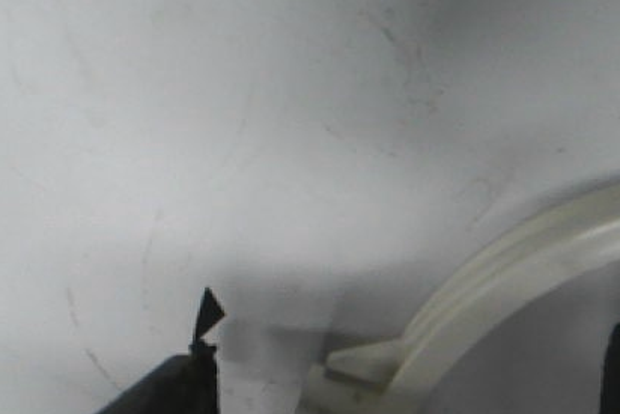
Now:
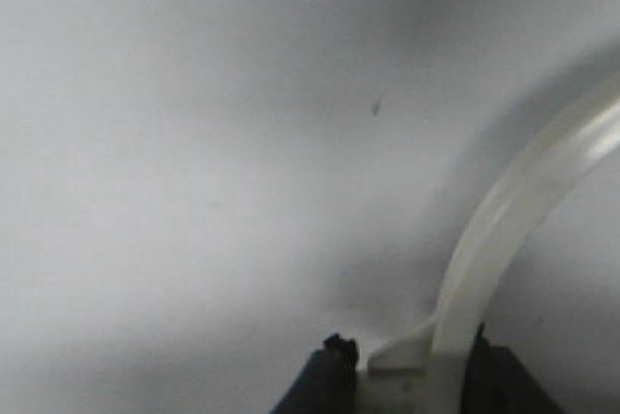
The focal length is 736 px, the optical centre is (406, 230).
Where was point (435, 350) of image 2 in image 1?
moved
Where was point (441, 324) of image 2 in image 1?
moved
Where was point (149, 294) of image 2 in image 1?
out of view
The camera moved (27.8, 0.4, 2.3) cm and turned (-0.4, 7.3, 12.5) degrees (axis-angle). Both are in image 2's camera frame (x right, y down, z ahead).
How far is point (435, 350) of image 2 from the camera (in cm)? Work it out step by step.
Match in image 1: it moved, so can't triangulate
Depth by eye ~ 12.3 cm
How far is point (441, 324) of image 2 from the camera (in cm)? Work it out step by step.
Match in image 1: it moved, so can't triangulate
Depth by eye ~ 12.2 cm
